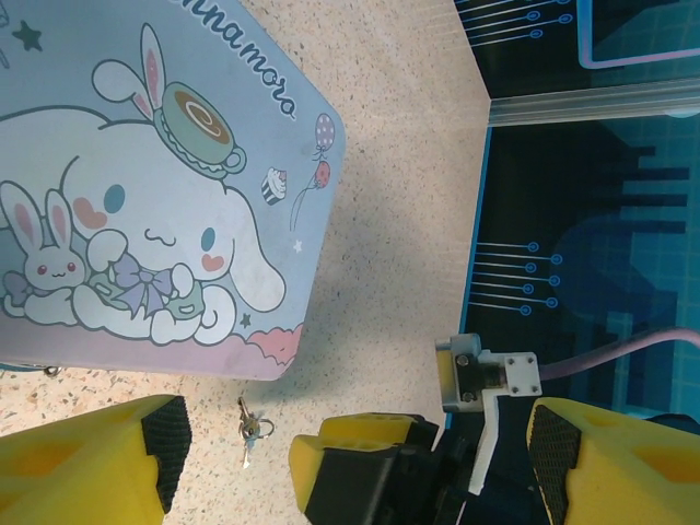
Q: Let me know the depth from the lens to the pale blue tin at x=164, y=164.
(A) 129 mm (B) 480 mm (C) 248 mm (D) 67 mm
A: (A) 129 mm
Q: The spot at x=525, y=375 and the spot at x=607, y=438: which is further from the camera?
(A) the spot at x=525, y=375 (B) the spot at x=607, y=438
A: (A) the spot at x=525, y=375
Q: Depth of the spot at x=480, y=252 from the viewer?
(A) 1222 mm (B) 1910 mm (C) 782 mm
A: (C) 782 mm
